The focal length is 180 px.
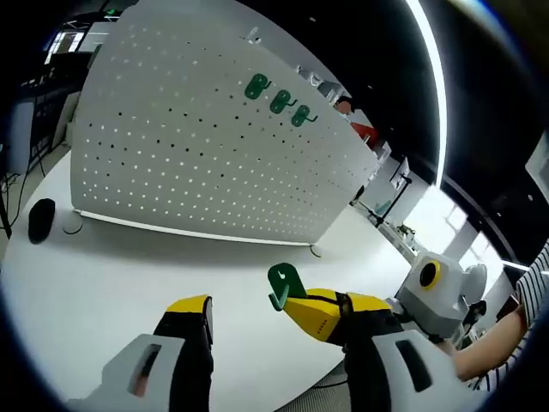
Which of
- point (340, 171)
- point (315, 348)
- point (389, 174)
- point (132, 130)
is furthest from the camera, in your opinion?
point (389, 174)

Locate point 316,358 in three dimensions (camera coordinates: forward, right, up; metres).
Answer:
(0.259, 0.077, -0.282)

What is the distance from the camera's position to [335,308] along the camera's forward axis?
0.388ft

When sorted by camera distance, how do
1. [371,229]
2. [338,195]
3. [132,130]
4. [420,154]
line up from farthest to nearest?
1. [420,154]
2. [371,229]
3. [338,195]
4. [132,130]

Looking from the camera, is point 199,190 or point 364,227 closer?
point 199,190

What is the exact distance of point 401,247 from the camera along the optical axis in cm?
257.4

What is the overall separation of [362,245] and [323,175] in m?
0.753

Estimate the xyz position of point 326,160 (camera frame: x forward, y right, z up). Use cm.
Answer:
(39.8, 11.6, 11.9)

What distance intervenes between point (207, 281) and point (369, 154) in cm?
51.4

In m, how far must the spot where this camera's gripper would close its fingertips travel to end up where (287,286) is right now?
0.018

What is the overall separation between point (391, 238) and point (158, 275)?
335.1 cm

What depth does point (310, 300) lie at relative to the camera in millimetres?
128

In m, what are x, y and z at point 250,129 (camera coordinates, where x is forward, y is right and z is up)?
(0.278, -0.042, 0.136)

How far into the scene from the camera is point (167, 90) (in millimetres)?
178

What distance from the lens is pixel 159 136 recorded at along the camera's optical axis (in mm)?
215

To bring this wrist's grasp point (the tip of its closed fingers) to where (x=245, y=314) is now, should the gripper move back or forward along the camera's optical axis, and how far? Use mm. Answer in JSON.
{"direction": "forward", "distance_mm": 159}

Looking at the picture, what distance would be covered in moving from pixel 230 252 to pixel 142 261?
196 mm

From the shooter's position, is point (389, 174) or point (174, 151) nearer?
point (174, 151)

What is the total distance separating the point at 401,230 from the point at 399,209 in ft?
5.389

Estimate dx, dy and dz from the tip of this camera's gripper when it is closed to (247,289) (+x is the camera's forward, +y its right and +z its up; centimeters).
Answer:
(21.0, -5.4, -10.4)

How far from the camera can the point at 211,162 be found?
0.287m

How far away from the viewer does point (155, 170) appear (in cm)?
24.5

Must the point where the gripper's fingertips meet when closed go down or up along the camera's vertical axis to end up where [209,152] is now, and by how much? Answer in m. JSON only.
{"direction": "up", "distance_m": 0.147}

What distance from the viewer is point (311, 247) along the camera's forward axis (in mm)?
626

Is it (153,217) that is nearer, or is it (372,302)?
(372,302)

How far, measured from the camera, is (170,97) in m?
0.187

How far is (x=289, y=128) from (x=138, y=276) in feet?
1.203
